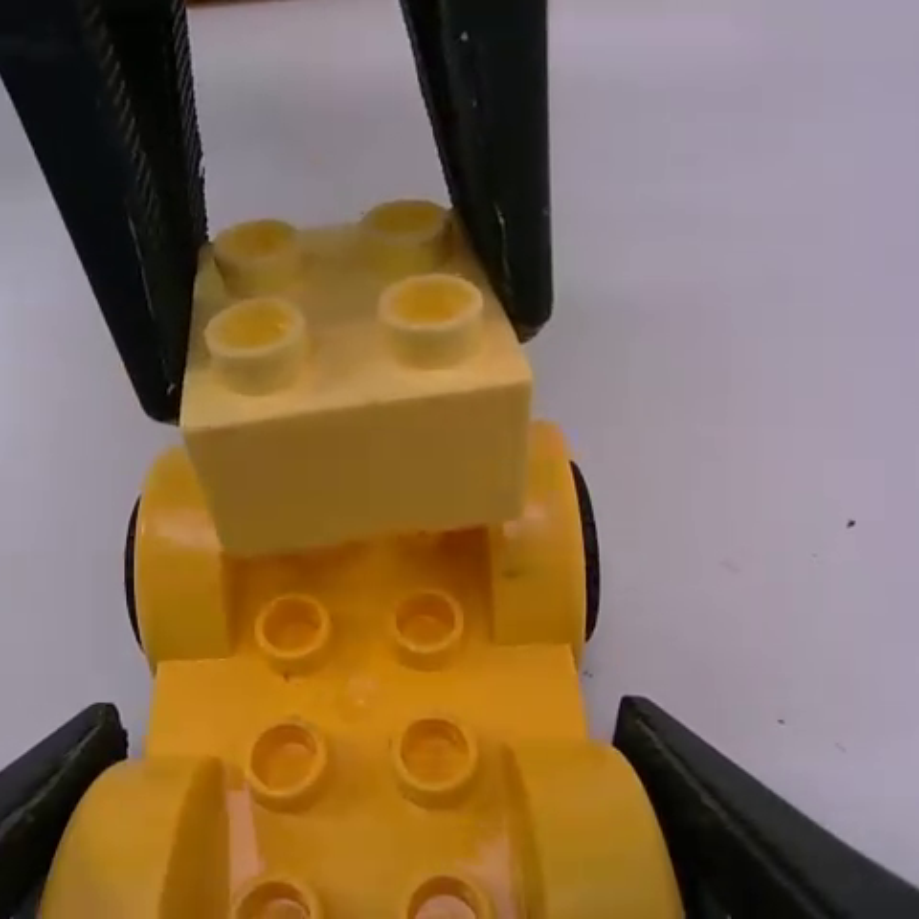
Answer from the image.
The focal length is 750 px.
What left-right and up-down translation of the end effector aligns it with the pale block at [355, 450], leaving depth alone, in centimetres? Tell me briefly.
0.2 cm to the left and 4.1 cm up should do it.

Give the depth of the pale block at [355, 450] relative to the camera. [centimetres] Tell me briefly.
7.5 cm.

